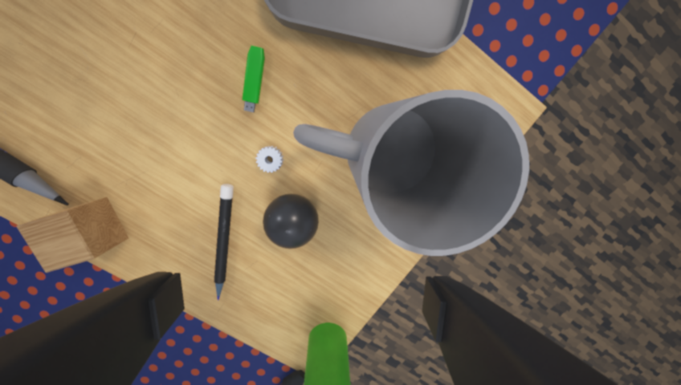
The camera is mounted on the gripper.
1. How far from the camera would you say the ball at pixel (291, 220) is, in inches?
7.8 in
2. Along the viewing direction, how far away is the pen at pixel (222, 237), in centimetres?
23.3 cm
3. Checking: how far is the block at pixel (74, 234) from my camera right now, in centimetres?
19.8 cm
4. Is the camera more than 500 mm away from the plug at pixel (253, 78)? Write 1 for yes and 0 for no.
0
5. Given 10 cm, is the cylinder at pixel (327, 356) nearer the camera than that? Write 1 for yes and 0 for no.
0
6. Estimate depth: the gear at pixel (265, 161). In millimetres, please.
219 mm
